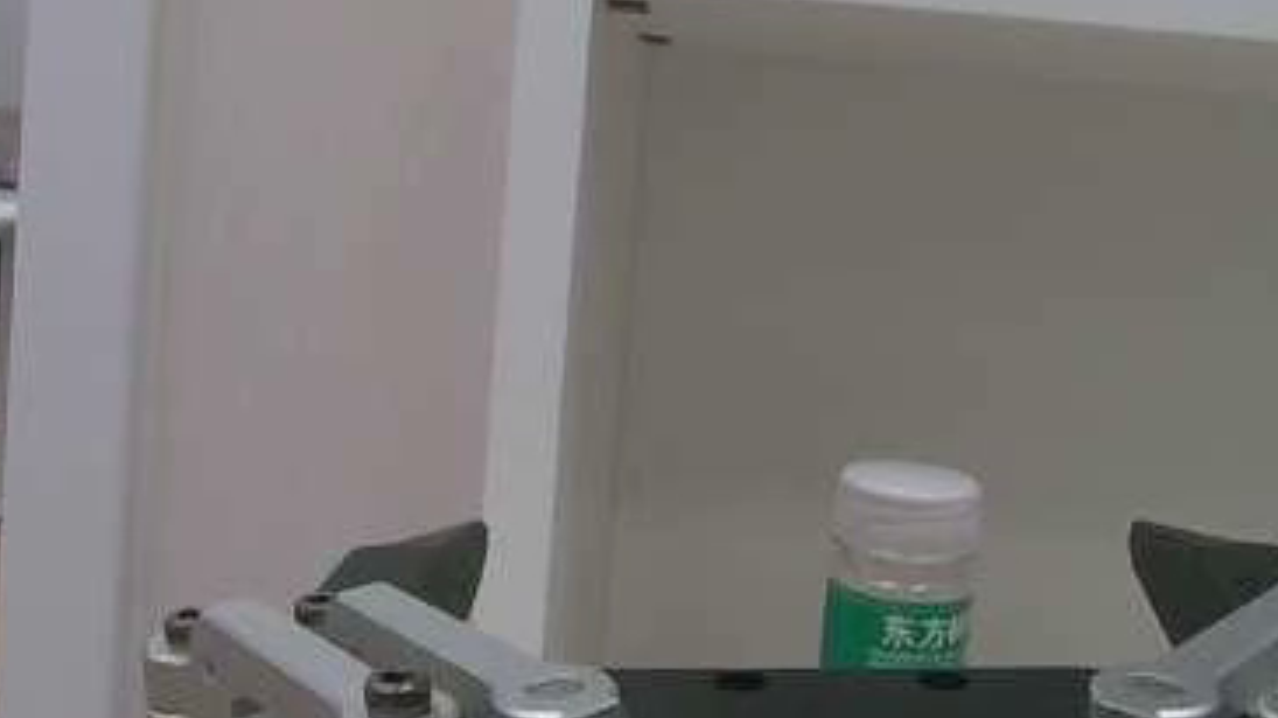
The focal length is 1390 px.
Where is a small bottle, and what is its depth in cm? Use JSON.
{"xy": [912, 520], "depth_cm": 36.7}
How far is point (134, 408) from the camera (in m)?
0.59
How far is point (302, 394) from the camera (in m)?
0.60
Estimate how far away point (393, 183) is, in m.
0.59
